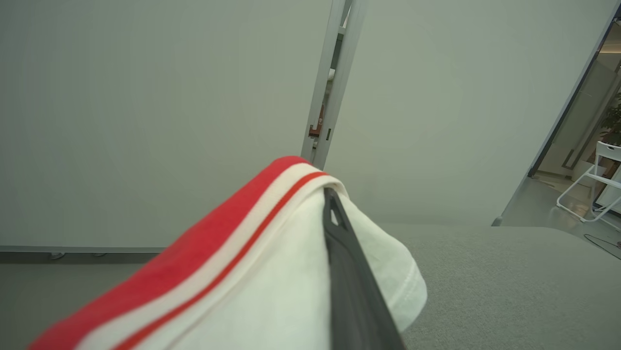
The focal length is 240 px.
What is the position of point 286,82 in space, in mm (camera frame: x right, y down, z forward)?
(-60, -234, 607)

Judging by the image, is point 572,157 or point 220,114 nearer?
point 220,114

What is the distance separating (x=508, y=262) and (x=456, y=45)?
0.601 metres

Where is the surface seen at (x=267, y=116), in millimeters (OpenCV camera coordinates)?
(-112, -153, 628)

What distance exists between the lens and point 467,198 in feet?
3.204

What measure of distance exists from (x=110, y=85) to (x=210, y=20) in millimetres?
261

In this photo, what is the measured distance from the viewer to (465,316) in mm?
325

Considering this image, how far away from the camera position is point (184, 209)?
0.664 m

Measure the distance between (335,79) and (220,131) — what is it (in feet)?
1.100

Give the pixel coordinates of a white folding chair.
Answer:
(608, 182)

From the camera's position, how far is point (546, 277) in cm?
45.2

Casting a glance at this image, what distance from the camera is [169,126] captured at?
56.8 cm

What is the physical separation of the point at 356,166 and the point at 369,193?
12.4 cm

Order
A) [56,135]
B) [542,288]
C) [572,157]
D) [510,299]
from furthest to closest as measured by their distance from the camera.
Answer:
[572,157], [56,135], [542,288], [510,299]

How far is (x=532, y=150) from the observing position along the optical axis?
973mm

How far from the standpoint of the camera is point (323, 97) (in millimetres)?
656

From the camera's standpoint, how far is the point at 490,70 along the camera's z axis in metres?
0.753

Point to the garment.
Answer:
(219,272)
